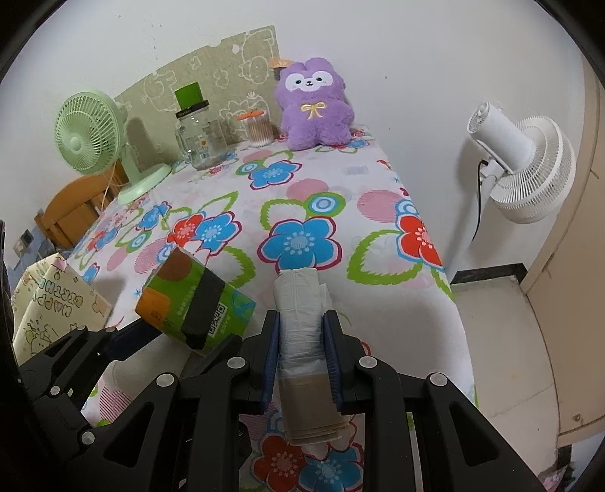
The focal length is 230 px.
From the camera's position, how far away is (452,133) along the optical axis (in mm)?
449

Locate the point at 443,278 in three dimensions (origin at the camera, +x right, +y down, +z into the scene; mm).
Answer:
(116, 16, 164)

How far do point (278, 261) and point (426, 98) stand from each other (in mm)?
539

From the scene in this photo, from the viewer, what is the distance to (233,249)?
23.4 cm

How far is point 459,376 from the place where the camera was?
0.360ft

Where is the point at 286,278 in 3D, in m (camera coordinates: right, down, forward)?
(-0.008, 0.011, 0.130)

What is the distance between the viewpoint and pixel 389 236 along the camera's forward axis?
20.5 cm

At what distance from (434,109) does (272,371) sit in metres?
0.63

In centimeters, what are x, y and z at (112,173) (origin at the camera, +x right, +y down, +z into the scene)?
(-59.3, -27.2, 52.0)

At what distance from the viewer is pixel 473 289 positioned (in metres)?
0.88

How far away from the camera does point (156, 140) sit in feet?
1.66

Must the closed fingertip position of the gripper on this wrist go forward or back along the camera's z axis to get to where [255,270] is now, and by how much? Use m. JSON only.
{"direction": "forward", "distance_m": 0.077}

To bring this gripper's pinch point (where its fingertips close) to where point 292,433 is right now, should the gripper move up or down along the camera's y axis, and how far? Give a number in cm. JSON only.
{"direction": "down", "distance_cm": 4.4}

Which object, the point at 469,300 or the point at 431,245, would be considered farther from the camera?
the point at 469,300

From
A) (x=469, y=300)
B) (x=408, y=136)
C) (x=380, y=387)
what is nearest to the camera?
(x=380, y=387)

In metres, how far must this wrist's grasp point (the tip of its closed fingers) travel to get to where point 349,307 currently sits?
0.05

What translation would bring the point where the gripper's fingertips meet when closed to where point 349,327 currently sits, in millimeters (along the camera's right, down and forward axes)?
(33, 11, 24)

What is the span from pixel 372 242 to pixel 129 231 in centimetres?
39.2

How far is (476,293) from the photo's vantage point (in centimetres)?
86.1

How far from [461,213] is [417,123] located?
1.138 feet

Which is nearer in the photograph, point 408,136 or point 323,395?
point 323,395

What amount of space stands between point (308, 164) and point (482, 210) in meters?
0.44

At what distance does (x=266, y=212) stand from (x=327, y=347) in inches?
7.92

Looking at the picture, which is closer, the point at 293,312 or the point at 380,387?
the point at 380,387

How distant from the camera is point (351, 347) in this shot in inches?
3.50

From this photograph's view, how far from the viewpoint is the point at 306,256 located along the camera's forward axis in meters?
0.21

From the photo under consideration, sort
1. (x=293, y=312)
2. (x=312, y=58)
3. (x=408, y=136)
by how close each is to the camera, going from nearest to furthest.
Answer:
1. (x=293, y=312)
2. (x=312, y=58)
3. (x=408, y=136)
